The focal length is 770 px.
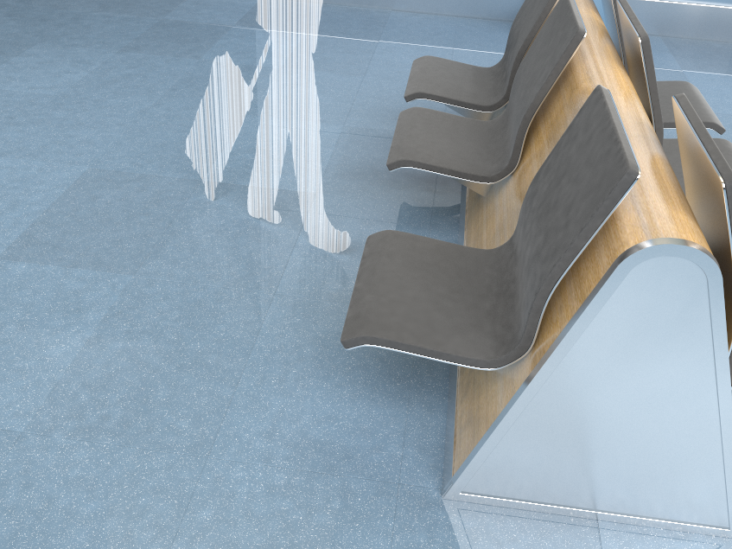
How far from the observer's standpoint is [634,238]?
1.50m

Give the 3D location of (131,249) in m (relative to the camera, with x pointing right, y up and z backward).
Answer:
(-0.84, 0.09, -2.77)

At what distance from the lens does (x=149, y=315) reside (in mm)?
2459

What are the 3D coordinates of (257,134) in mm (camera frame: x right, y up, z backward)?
(-391, 508, -2775)

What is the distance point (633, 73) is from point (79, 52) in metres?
3.26

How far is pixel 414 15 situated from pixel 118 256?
3.60 metres

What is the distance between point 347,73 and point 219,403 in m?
2.79

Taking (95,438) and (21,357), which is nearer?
(95,438)

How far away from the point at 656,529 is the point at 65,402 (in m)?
1.57

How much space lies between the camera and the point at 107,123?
3.68m

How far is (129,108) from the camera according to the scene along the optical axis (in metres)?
3.84

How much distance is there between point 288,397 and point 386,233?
539 mm

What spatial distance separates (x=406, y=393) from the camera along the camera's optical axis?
87.3 inches

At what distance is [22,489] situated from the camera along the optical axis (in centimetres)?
187

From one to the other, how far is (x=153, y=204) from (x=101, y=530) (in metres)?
1.55

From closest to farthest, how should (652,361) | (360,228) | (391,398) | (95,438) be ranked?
1. (652,361)
2. (95,438)
3. (391,398)
4. (360,228)

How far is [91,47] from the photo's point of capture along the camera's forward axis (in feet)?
15.0

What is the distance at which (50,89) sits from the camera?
3994 mm

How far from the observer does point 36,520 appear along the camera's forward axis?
1798mm

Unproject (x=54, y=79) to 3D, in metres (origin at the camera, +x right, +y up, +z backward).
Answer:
(-1.67, 1.05, -4.12)

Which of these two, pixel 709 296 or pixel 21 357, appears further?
pixel 21 357

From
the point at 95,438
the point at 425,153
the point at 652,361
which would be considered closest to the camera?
the point at 652,361

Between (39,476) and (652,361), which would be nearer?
(652,361)
